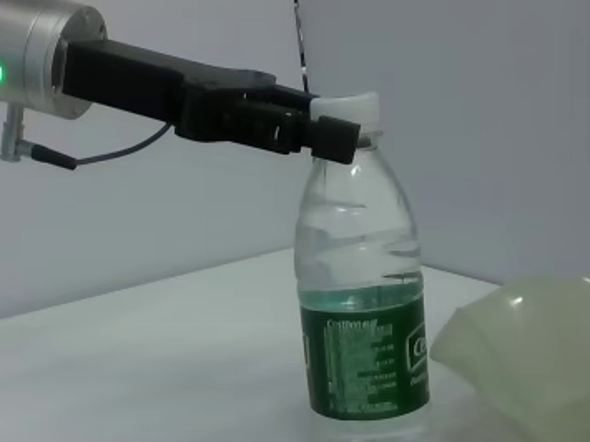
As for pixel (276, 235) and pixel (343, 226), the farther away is pixel (276, 235).
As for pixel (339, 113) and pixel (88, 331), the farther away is pixel (88, 331).
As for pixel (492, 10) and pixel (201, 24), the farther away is pixel (201, 24).
